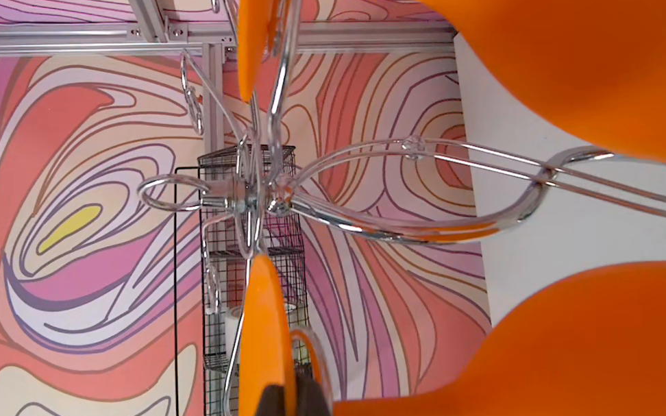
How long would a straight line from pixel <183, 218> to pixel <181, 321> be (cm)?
13.3 centimetres
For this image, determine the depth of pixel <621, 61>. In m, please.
0.114 metres
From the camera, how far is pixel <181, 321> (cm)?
64.9 centimetres
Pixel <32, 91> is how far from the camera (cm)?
63.4 centimetres
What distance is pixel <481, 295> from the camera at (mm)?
744 millimetres
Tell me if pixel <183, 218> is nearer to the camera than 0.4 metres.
no
